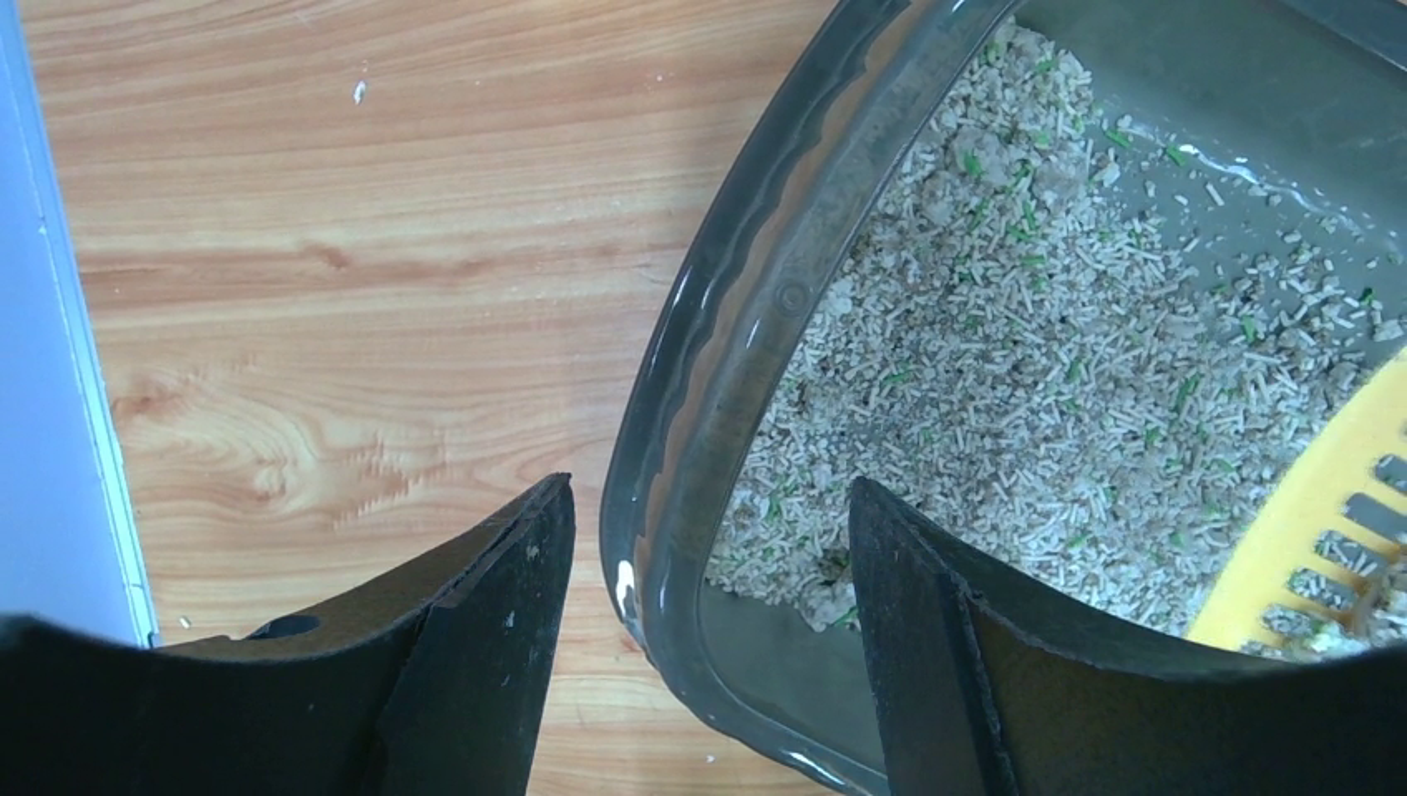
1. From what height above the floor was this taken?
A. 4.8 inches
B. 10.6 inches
B.
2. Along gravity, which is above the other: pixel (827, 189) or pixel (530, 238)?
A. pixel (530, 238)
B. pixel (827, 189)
B.
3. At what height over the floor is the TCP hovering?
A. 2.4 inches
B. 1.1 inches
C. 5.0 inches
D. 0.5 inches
C.
